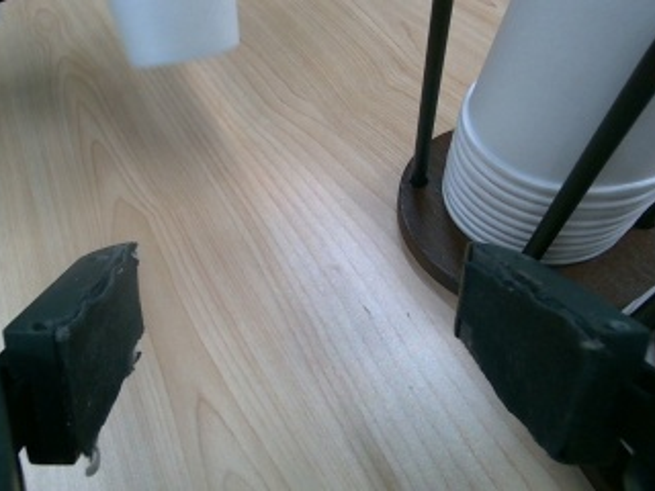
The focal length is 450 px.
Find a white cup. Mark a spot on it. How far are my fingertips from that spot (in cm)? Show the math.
Where the fingertips would meet: at (298, 271), depth: about 11.2 cm
White cup: at (175, 31), depth: about 19.6 cm
Forward = object depth - fingertip depth = 19.6 - 11.2 = 8.4 cm
Right of the fingertips: about -4.8 cm
Down from the fingertips: about -10.1 cm
Straight-line distance = sqrt(forward^2 + right^2 + down^2) = sqrt(8.4^2 + (-4.8)^2 + (-10.1)^2) = 14.0 cm
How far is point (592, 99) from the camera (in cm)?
12.3
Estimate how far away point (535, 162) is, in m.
0.15
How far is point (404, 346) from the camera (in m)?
0.18
